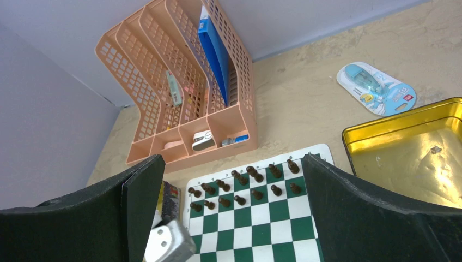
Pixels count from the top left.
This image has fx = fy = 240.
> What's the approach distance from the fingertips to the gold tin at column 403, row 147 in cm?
13.9 centimeters
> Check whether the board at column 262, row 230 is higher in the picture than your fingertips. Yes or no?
No
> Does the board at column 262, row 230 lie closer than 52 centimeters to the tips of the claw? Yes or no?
Yes
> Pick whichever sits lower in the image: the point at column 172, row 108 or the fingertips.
The fingertips
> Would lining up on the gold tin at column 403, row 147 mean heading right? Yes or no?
Yes
